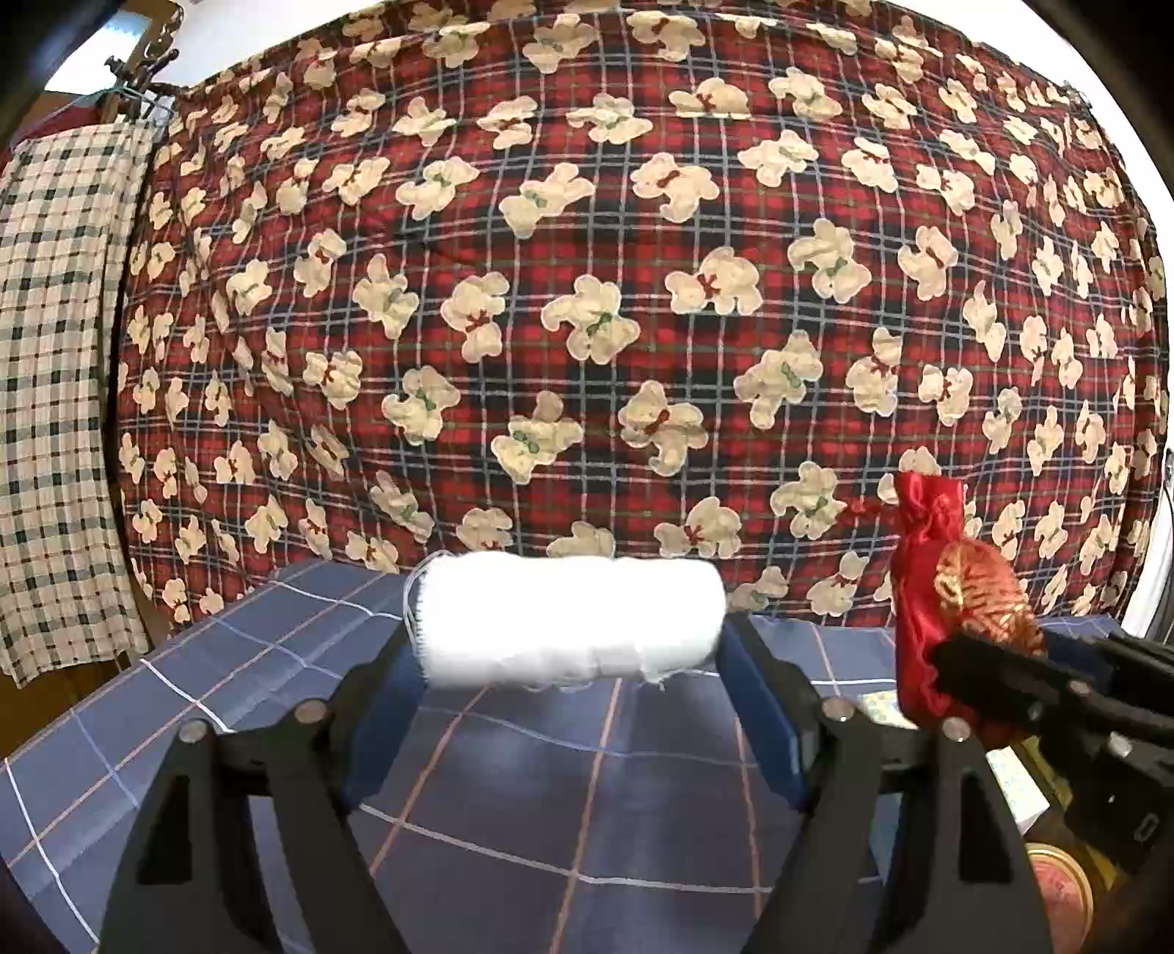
> I'm curious how wide the white gauze roll is.
approximately 3.3 centimetres
> For the log: distance between the white gauze roll at x=495, y=617 and the blue checked sheet at x=609, y=816?
approximately 16.7 centimetres
> How much distance separates the camera from the blue checked sheet?
approximately 19.1 centimetres
